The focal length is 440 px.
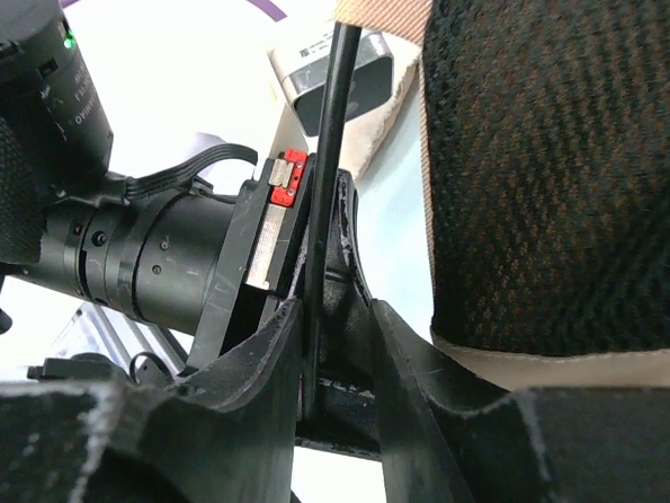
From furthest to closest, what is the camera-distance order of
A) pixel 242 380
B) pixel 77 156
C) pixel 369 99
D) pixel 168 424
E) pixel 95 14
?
1. pixel 95 14
2. pixel 369 99
3. pixel 77 156
4. pixel 242 380
5. pixel 168 424

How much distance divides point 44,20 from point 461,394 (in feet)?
0.486

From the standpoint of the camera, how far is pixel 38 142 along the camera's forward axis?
0.473 ft

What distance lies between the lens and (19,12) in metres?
0.127

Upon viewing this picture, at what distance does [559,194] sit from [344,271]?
0.079m

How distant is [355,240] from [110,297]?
100 mm

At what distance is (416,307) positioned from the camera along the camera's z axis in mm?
374

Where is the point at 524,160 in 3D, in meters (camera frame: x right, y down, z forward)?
(0.047, -0.023, 0.109)

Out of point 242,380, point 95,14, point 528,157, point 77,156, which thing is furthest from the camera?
point 95,14

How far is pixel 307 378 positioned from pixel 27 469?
12.8 centimetres

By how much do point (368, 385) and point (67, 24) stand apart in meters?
0.156

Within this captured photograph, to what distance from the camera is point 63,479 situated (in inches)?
1.20

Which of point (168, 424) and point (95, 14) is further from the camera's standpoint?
point (95, 14)

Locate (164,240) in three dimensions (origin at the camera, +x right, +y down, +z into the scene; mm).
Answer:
(-65, -4, 168)

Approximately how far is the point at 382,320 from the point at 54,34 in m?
0.126

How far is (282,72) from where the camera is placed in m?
0.165

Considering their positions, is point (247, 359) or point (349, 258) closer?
point (247, 359)

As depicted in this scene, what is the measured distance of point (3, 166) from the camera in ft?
0.462

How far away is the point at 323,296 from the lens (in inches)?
6.51

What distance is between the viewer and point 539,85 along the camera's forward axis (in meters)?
0.102

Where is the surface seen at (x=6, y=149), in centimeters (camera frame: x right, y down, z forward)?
(-10.3, -3.2, 13.7)

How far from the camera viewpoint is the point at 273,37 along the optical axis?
16.7 centimetres

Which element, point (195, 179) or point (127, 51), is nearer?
point (195, 179)
